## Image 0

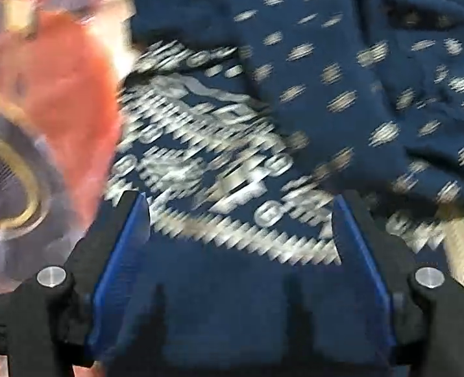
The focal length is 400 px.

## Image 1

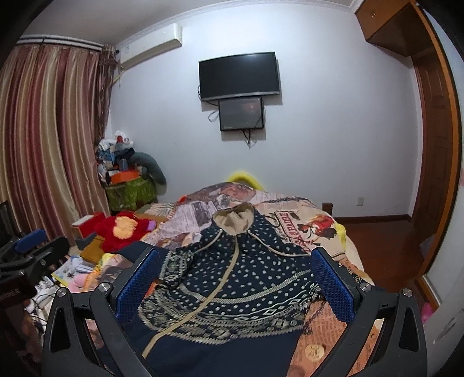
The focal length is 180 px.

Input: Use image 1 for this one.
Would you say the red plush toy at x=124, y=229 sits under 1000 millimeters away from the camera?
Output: Yes
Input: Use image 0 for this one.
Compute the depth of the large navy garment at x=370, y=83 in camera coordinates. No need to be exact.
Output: Somewhere near 192 millimeters.
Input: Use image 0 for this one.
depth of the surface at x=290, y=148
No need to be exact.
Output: Around 222 millimeters.
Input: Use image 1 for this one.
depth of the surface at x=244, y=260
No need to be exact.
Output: The depth is 515 millimeters.
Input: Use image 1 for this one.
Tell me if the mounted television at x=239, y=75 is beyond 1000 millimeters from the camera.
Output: Yes
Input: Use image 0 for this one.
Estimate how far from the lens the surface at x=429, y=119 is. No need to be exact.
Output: Roughly 179 millimeters from the viewpoint.
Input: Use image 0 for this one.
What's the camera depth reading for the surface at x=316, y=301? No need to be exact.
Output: That's 197 millimeters.
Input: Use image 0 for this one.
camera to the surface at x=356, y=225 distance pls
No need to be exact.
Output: Its depth is about 102 millimeters.
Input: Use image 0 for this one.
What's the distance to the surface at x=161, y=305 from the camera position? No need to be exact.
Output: The depth is 221 millimeters.
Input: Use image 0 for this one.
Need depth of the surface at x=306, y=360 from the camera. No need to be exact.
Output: The surface at x=306, y=360 sits about 185 millimeters away.
